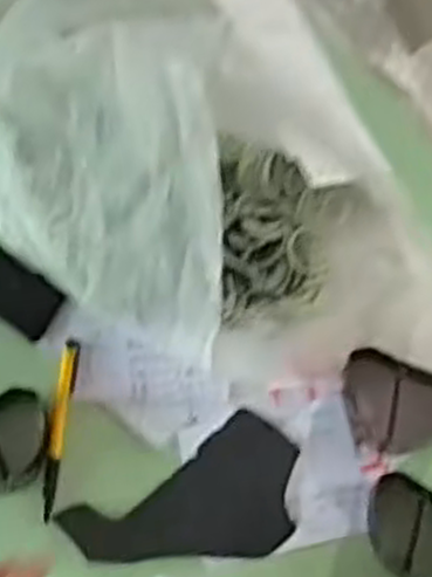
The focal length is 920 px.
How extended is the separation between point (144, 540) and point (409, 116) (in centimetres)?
43.4

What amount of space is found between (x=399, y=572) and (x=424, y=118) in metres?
0.427

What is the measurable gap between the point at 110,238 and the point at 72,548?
222mm

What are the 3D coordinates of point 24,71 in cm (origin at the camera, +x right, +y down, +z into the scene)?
(-14.1, -15.9, 67.2)

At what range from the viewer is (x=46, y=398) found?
691mm

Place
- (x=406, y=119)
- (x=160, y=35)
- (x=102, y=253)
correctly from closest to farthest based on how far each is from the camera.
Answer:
(x=160, y=35) → (x=102, y=253) → (x=406, y=119)

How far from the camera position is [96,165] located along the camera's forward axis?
2.186ft

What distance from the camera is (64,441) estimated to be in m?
0.688

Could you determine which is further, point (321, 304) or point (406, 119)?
point (406, 119)

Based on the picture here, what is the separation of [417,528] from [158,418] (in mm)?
204

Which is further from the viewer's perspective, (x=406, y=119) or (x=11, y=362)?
(x=406, y=119)

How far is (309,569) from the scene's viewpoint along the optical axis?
2.160 ft

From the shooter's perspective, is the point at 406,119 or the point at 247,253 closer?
the point at 247,253

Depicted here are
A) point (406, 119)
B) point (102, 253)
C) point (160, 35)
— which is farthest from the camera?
point (406, 119)

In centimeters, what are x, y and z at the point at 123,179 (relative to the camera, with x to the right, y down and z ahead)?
(-6.6, -7.8, 66.0)

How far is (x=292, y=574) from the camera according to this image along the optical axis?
65.8cm

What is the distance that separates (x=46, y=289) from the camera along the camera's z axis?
727 millimetres

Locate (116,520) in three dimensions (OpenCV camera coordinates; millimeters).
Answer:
(-71, 165, 668)

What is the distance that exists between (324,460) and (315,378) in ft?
0.204

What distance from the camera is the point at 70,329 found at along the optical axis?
2.362 feet

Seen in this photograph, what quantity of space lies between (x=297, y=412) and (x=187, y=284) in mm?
138

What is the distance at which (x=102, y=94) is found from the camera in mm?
649

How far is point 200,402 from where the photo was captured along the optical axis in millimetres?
704
